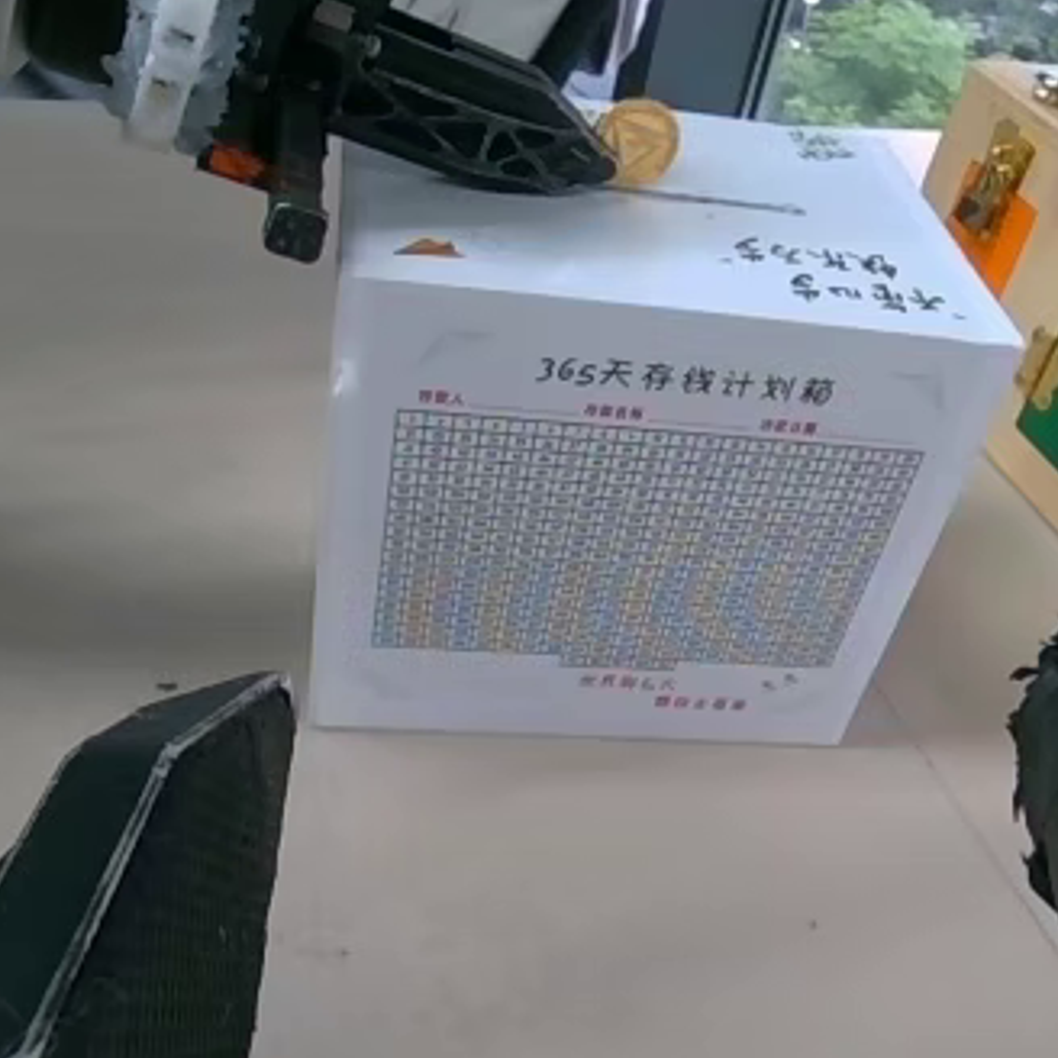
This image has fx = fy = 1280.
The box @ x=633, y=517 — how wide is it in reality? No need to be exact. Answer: 16 centimeters
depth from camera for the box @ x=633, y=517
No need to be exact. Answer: 32 centimeters
